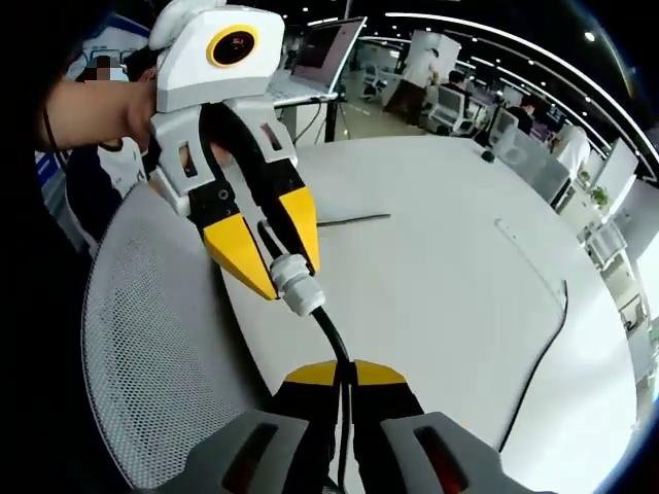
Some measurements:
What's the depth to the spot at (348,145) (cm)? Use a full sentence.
Relative to the camera, the spot at (348,145) sits at a depth of 56.8 centimeters.
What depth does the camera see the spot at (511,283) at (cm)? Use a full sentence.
The distance between the lens and the spot at (511,283) is 33.0 centimeters.
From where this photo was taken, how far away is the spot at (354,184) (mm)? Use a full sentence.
Relative to the camera, the spot at (354,184) sits at a depth of 447 millimeters.
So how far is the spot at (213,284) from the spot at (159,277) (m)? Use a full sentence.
The Euclidean distance from the spot at (213,284) to the spot at (159,277) measures 0.096 meters.
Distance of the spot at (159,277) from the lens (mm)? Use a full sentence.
The distance from the camera to the spot at (159,277) is 195 millimeters.
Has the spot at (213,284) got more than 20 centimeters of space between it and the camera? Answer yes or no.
yes
